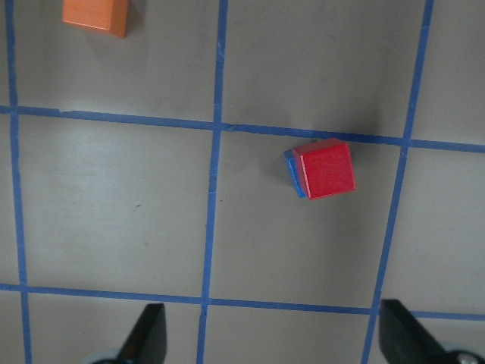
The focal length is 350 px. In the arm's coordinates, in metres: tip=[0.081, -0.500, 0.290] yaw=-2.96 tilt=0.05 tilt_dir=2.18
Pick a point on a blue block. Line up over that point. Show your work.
Blue block: at (289, 170)
Going straight down, the gripper lands at: (248, 190)
Offset right in the picture ≈ 0.047 m
Offset up in the picture ≈ 0.029 m
Picture right, in the arm's axes = (cos(yaw), sin(yaw)) = (cos(-2.96), sin(-2.96)) = (-0.984, -0.181)
Picture up, in the arm's axes = (-sin(yaw), cos(yaw)) = (0.181, -0.984)
Move = offset right × picture right + offset up × picture up = 0.047 × (-0.984, -0.181) + 0.029 × (0.181, -0.984) = (-0.041, -0.037) m
New position = tip + move = (0.081, -0.500) + (-0.041, -0.037) = (0.040, -0.537) m
Distance to move = √((-0.041)² + (-0.037)²) = 0.055 m
Already lined up (within 0.02 m)? 0.055 ≥ 0.02, so no
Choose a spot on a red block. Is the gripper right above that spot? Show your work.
Red block: at (326, 169)
Going straight down, the gripper lands at: (248, 190)
Offset right in the picture ≈ 0.076 m
Offset up in the picture ≈ 0.037 m
Picture right, in the arm's axes = (cos(yaw), sin(yaw)) = (cos(-2.96), sin(-2.96)) = (-0.984, -0.181)
Picture up, in the arm's axes = (-sin(yaw), cos(yaw)) = (0.181, -0.984)
Move = offset right × picture right + offset up × picture up = 0.076 × (-0.984, -0.181) + 0.037 × (0.181, -0.984) = (-0.068, -0.050) m
New position = tip + move = (0.081, -0.500) + (-0.068, -0.050) = (0.013, -0.550) m
Distance to move = √((-0.068)² + (-0.050)²) = 0.084 m
Lined up (within 0.02 m)? 0.084 ≥ 0.02, so no
